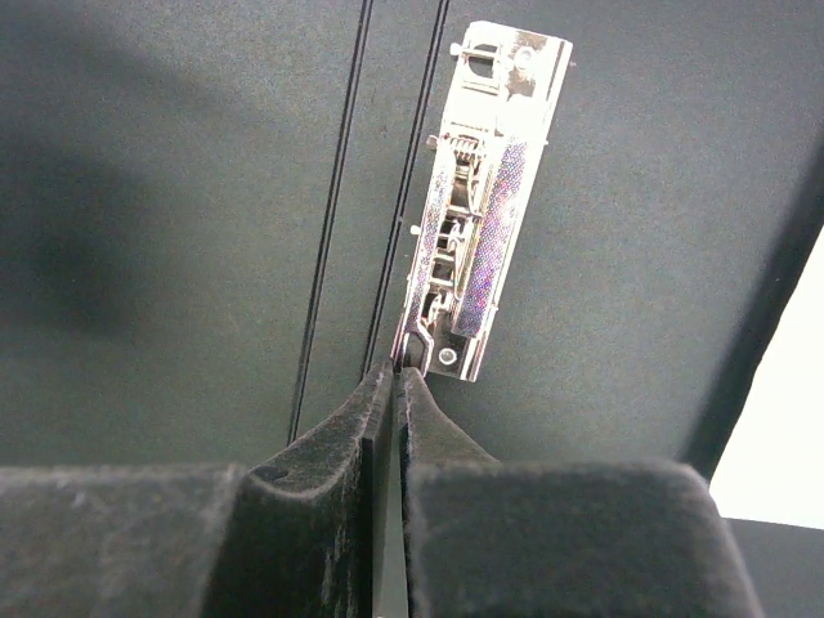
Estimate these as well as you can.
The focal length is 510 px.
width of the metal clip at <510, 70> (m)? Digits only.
0.027

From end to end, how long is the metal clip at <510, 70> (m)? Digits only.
0.096

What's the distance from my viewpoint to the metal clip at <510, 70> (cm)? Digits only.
13.0

